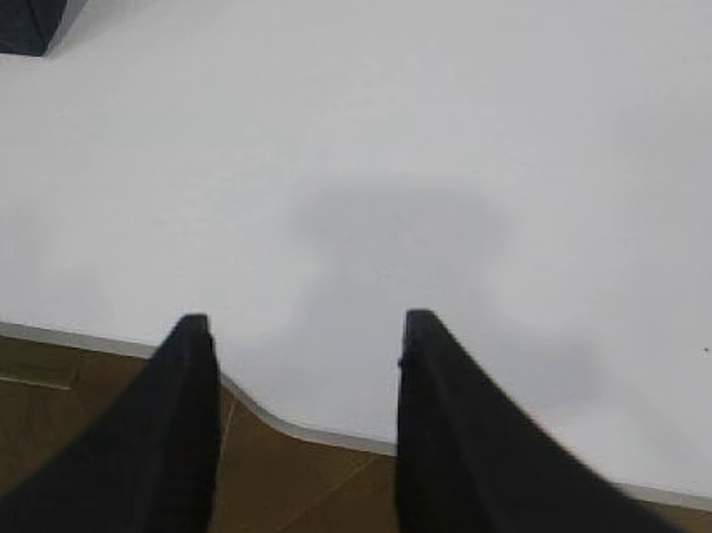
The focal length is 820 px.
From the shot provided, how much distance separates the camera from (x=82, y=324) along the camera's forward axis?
37.0 centimetres

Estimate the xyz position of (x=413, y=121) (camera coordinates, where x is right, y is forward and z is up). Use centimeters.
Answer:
(3.1, 44.0, 7.9)

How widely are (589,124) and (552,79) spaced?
35mm

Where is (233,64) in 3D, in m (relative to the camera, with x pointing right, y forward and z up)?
(-0.069, 0.452, 0.114)

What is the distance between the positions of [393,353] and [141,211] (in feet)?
0.467

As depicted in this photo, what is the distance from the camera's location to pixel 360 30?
0.472 metres

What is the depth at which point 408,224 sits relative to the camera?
408mm

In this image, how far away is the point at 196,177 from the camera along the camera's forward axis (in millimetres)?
413

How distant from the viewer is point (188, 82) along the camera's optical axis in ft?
1.453

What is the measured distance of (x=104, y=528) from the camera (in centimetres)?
7.0

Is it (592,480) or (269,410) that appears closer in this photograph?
(592,480)

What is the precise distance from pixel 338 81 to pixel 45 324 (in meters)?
0.202

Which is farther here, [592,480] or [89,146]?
[89,146]

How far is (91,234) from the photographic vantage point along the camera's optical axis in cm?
39.3

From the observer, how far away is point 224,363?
14.42 inches

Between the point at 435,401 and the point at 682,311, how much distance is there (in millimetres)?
332

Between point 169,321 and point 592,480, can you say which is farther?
point 169,321

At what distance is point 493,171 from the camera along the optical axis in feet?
1.401

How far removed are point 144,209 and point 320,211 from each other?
0.087 meters

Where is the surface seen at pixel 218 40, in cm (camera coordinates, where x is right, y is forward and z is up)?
(-7.9, 46.0, 13.0)

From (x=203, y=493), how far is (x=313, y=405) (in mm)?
254
